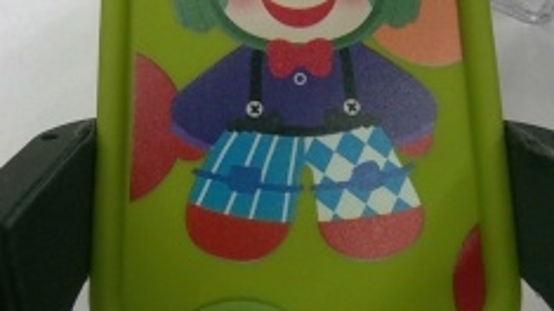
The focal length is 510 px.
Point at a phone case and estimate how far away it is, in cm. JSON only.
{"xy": [305, 253], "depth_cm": 8.5}
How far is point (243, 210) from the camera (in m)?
0.086
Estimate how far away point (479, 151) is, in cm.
8.8
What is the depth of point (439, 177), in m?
0.088
